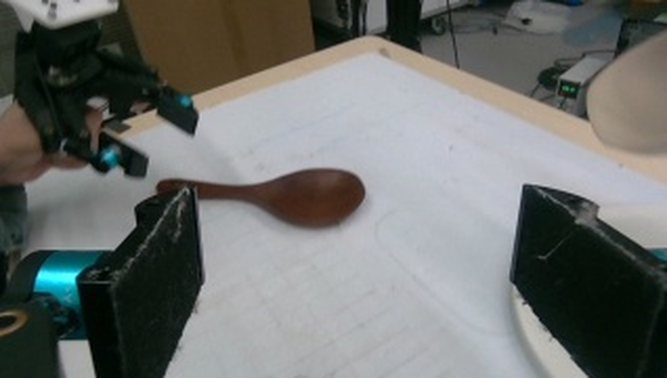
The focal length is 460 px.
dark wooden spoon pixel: (280, 196)
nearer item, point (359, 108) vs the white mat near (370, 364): the white mat near (370, 364)
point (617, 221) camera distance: 347 millimetres
